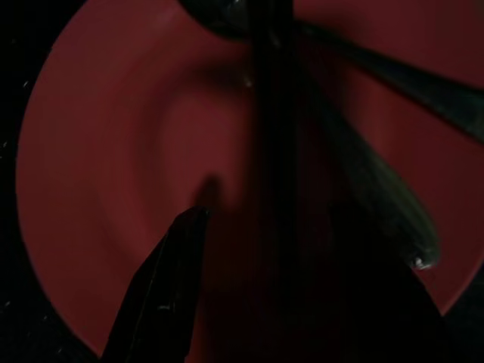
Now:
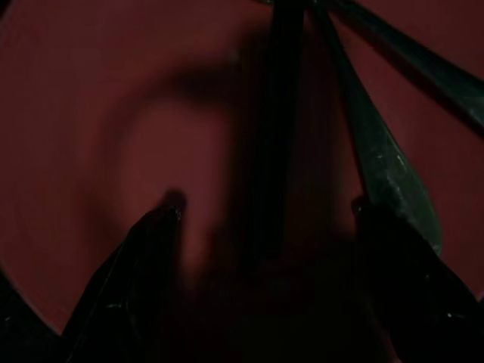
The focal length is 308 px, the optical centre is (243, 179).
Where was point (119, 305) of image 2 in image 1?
on the gripper
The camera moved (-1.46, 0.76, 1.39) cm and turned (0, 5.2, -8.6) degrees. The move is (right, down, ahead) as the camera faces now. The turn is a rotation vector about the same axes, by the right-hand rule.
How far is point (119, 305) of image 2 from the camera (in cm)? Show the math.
Match in image 1: it moves with the camera, so can't triangulate
Estimated depth ≈ 6.7 cm
